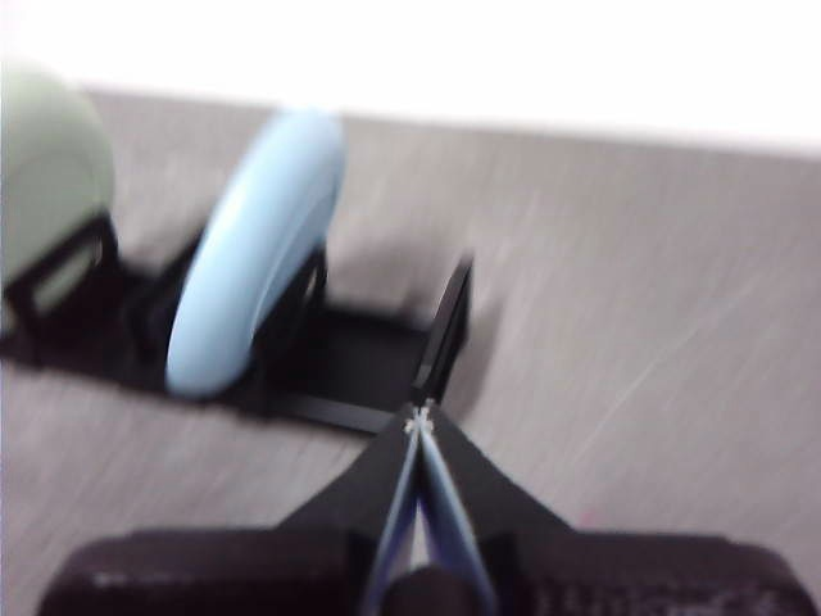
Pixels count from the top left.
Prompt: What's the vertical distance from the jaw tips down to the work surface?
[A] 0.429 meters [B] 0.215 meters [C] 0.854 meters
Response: B

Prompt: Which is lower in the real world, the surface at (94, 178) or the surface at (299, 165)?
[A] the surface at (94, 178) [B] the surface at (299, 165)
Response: A

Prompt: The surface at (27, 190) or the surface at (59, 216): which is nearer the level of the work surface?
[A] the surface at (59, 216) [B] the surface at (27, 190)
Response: A

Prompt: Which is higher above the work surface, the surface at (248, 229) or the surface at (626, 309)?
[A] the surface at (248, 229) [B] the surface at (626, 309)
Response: A

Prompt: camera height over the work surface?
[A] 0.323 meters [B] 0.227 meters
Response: A

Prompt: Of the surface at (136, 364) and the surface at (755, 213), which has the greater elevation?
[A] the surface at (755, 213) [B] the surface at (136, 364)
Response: B

